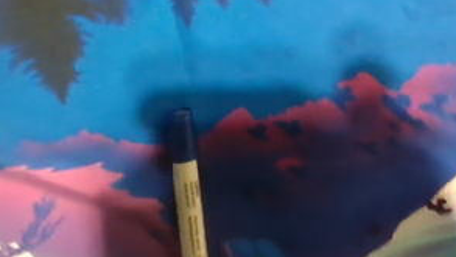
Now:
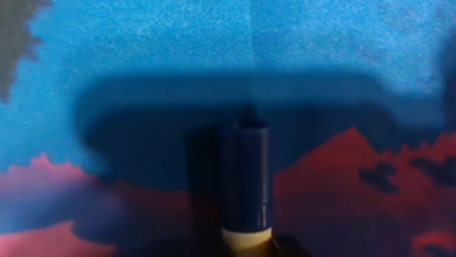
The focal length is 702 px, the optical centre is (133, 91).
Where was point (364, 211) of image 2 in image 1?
[251, 149]
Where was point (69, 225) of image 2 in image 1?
[100, 164]
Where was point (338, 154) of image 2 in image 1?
[235, 121]
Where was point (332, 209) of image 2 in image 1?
[234, 149]
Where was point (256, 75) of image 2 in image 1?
[189, 83]
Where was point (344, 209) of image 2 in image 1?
[240, 149]
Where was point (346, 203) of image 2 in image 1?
[241, 146]
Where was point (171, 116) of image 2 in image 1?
[148, 106]
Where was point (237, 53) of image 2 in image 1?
[178, 73]
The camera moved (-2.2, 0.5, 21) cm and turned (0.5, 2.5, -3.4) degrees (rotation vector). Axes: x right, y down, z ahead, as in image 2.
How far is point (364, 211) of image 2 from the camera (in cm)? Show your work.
Match in image 1: (251, 149)
Lens distortion: small
With the camera's turn undone = (251, 149) rotated by (-0.5, -2.5, 3.4) degrees = (216, 161)
Disparity in x = 216 - 364 = -148 px
Pixels from centre = 216 - 133 = 83 px
Depth = (focal length * move right - pixels from centre * move ahead) / disparity = (702 * (-2.2) - 83 * 21) / (-148) = (-1544.4 - 1743) / (-148) = -3287.4 / (-148) = 22.2 cm
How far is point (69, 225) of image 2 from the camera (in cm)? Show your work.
Match in image 1: (100, 164)
Lens distortion: small
With the camera's turn undone = (100, 164) rotated by (-0.5, -2.5, 3.4) degrees = (65, 167)
Disparity in y = 167 - 225 = -58 px
Pixels from centre = 167 - 91 = 76 px
Depth = (focal length * move down - pixels from centre * move ahead) / disparity = (702 * 0.5 - 76 * 21) / (-58) = (351 - 1596) / (-58) = -1245 / (-58) = 21.5 cm
